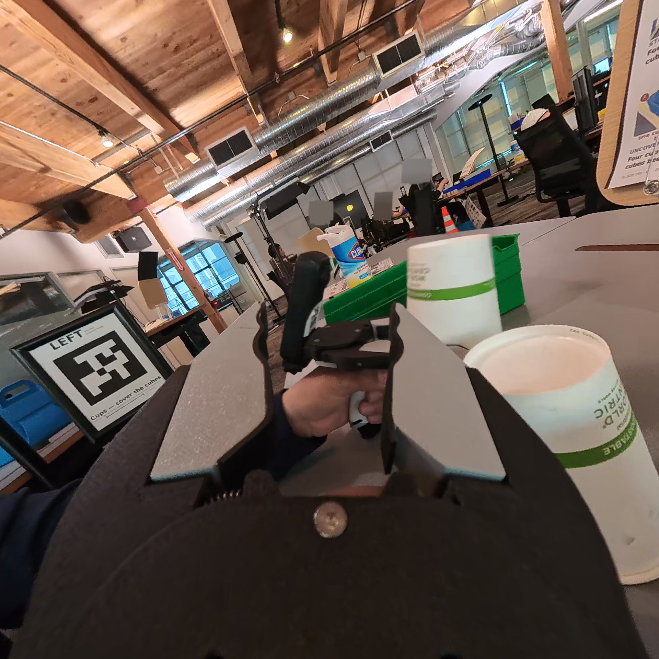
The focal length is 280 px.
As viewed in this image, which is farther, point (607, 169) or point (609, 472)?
point (607, 169)

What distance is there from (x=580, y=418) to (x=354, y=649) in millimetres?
133

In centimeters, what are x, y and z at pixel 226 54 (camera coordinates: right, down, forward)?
(-122.1, -326.7, 328.3)

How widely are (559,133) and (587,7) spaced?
5024 millimetres

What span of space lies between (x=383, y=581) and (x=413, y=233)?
5353 mm

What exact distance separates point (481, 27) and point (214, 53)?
378.3 cm

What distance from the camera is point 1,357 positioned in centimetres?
323.2

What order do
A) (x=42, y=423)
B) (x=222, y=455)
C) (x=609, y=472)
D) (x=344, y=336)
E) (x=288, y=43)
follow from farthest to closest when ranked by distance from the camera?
(x=288, y=43) → (x=42, y=423) → (x=344, y=336) → (x=609, y=472) → (x=222, y=455)

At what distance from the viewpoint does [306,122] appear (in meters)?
4.093

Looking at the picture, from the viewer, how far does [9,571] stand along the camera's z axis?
25.8 cm

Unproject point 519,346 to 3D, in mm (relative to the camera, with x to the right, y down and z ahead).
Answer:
(108, 10, 158)

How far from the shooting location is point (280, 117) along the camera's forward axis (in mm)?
3953

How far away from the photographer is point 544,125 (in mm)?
2126

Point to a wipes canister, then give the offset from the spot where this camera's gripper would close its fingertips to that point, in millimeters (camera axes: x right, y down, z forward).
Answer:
(347,256), offset (55, -200, 664)

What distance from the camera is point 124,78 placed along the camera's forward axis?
2.966m

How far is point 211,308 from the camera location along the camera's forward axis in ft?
16.351

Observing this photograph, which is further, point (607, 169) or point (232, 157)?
point (232, 157)

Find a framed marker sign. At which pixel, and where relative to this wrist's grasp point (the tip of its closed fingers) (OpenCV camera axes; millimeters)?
(96, 367), offset (-639, 119, 607)

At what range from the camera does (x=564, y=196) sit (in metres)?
2.385
